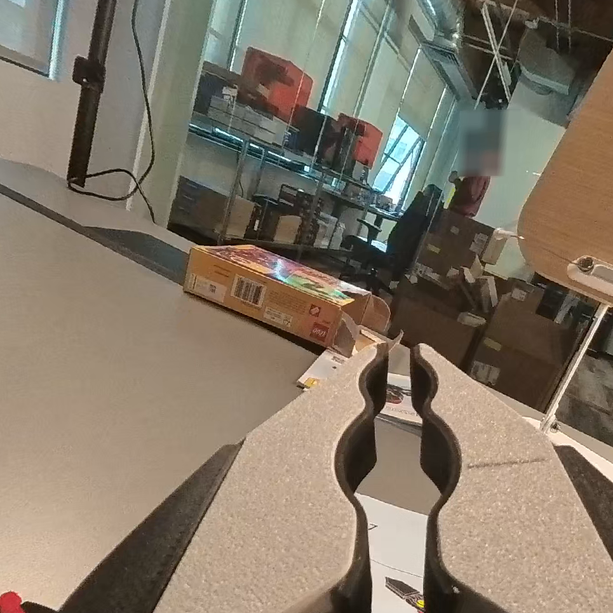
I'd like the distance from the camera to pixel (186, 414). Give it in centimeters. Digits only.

31.4

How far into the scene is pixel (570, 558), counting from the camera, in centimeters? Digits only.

6.2

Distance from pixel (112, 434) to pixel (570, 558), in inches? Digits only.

9.9

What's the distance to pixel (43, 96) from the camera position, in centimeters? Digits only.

340.7

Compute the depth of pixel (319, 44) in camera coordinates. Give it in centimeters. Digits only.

544.3

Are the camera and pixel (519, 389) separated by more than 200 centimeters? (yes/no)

Yes.

